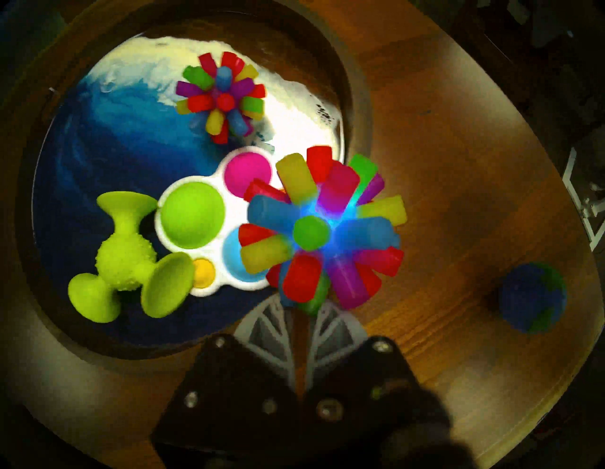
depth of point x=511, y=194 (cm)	21.5
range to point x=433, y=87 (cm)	23.4
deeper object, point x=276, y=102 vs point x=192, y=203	point x=276, y=102
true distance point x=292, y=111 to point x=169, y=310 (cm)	20.8
